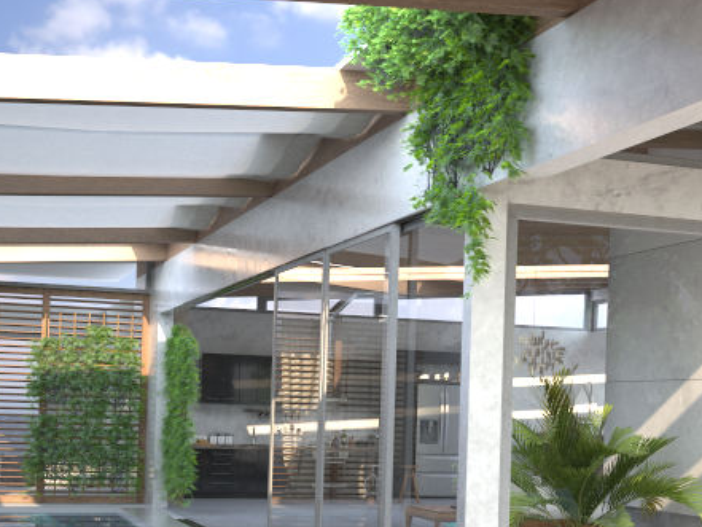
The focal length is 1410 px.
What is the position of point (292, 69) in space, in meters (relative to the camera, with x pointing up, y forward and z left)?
(1.25, 9.44, 0.37)

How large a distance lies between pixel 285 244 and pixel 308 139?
1.36 m

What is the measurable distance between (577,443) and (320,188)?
163 inches

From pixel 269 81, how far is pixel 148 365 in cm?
1230

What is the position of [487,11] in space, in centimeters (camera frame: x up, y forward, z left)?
(124, 711, -68)

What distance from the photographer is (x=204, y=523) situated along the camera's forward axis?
17.6m

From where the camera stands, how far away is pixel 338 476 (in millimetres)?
10868

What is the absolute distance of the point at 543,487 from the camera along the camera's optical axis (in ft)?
27.3

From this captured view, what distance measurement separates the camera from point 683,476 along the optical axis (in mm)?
8593

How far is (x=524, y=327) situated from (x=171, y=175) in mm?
5738

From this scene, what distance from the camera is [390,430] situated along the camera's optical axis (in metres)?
9.70

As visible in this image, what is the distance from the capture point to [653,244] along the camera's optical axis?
8.67 meters

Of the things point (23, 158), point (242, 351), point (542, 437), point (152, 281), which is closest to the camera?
point (542, 437)

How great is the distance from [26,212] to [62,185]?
9.49ft

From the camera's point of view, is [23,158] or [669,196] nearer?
[669,196]

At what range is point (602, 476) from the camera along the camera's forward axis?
27.7ft

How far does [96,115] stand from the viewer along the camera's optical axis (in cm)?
1006

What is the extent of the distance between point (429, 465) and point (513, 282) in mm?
1479

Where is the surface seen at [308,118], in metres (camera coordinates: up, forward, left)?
(1.03, 10.43, 0.30)

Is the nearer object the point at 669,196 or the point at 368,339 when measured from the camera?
the point at 669,196

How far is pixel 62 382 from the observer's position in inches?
811

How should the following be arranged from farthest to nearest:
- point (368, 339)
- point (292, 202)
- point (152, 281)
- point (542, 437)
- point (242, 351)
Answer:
point (242, 351) → point (152, 281) → point (292, 202) → point (368, 339) → point (542, 437)

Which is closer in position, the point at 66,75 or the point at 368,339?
the point at 66,75
